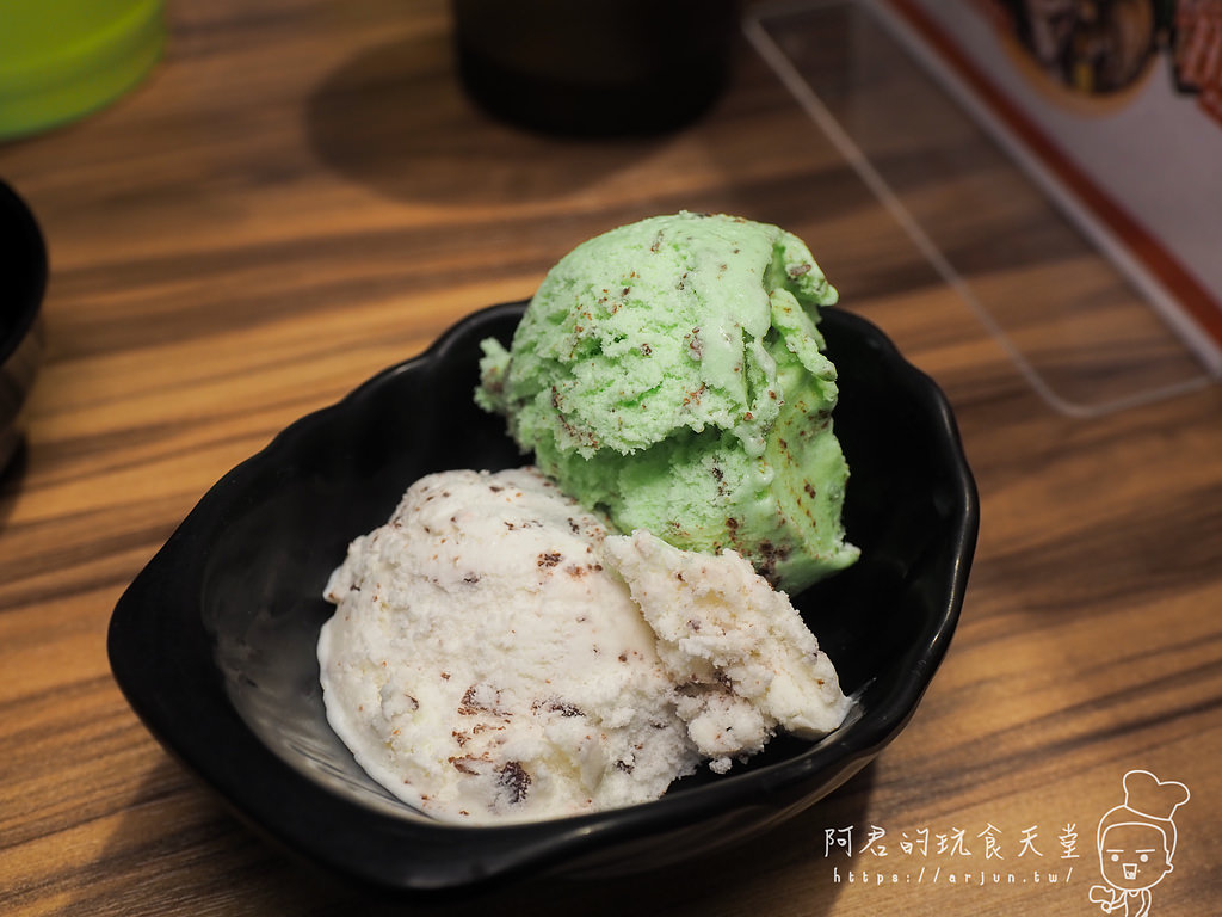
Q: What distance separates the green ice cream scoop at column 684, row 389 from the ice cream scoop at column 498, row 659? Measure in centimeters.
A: Approximately 5.1 cm.
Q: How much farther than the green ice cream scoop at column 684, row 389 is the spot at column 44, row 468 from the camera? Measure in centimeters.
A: Approximately 7.6 cm.
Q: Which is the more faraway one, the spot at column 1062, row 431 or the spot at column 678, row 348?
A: The spot at column 1062, row 431.
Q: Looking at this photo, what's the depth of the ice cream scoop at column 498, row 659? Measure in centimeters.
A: Approximately 27.5 cm.
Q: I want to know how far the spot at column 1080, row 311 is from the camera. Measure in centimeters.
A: Approximately 41.1 cm.
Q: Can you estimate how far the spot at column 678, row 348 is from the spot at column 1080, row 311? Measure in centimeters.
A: Approximately 15.8 cm.
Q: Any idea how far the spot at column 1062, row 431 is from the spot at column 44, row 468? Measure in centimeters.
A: Approximately 20.7 cm.
